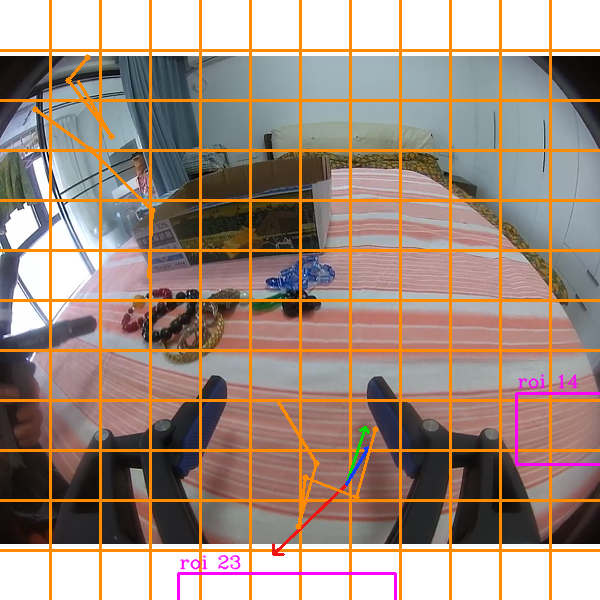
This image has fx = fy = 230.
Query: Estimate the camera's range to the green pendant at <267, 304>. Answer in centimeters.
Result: 21.1 centimeters
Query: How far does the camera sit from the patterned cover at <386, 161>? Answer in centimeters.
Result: 167.9 centimeters
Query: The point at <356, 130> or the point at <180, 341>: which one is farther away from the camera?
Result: the point at <356, 130>
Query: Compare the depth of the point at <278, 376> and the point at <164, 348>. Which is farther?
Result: the point at <164, 348>
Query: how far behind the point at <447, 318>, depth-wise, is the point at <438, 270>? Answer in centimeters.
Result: 4.6 centimeters
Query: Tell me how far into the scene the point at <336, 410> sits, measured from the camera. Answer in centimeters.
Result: 13.6 centimeters
